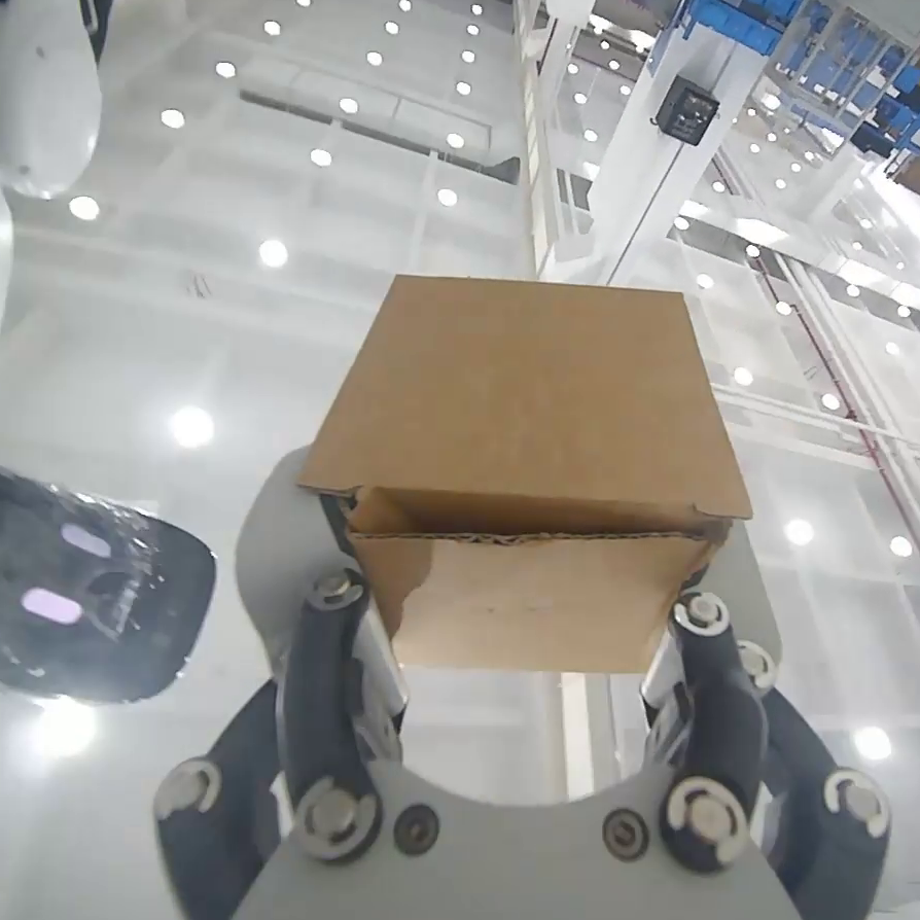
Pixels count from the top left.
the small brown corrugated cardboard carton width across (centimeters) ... 8.1
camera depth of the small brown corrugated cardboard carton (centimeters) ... 9.3
